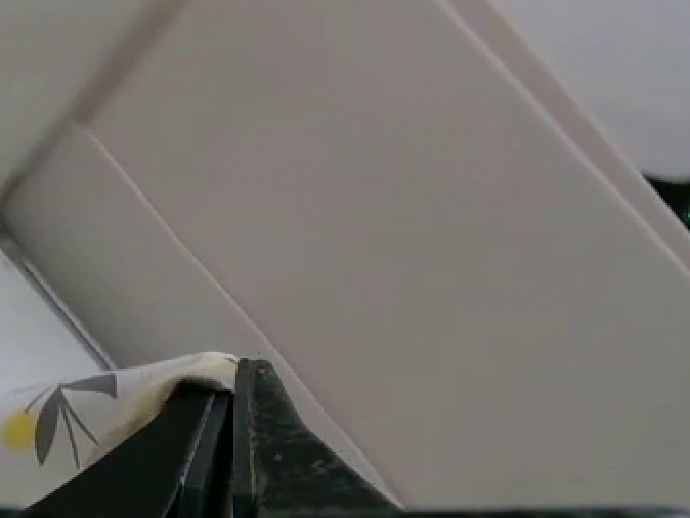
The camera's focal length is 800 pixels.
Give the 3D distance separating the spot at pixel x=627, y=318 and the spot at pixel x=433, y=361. 19.1 cm
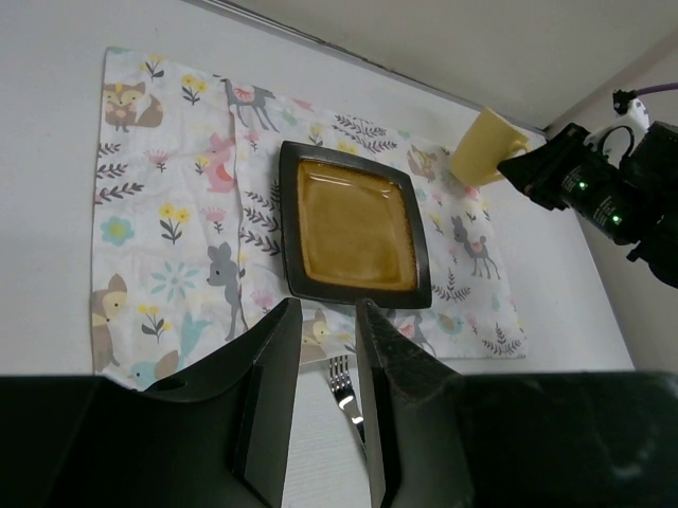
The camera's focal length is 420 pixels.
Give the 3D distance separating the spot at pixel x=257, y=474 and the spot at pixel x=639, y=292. 93.0 cm
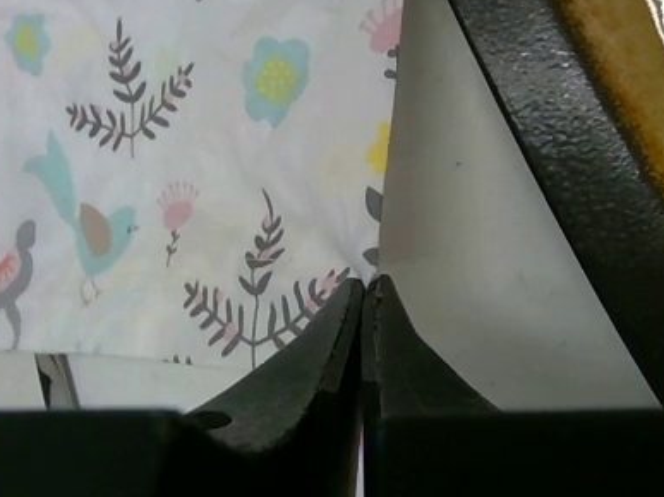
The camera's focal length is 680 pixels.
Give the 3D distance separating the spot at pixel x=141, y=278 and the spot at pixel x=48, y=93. 8.6 cm
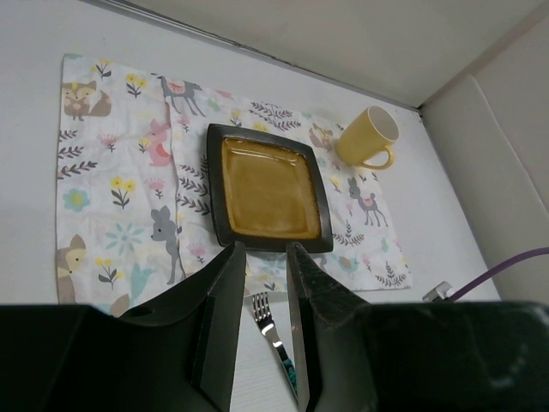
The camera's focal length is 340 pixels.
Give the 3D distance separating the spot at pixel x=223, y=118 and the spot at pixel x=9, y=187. 29.7 cm
